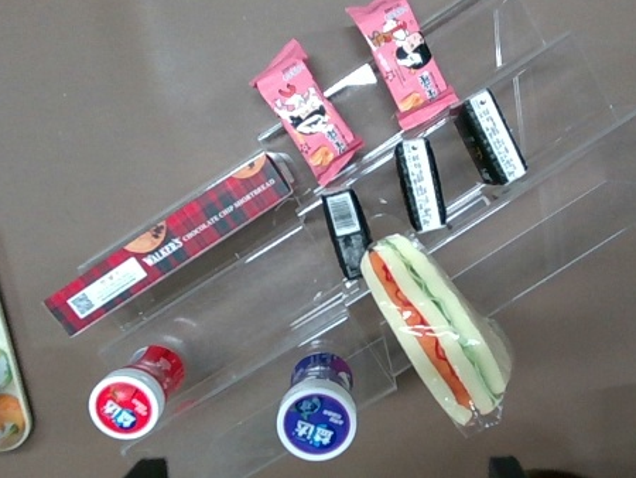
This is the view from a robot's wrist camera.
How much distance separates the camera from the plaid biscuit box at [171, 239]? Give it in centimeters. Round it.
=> roughly 48 cm
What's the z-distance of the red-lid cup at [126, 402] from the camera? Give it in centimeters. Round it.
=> roughly 43 cm
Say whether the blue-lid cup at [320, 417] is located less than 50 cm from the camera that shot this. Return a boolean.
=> true
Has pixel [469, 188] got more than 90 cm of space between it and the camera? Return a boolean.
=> false
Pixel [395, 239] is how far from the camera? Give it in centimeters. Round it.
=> roughly 41 cm
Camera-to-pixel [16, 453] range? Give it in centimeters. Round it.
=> roughly 63 cm
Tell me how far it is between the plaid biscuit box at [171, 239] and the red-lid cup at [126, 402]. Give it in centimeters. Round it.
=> roughly 14 cm
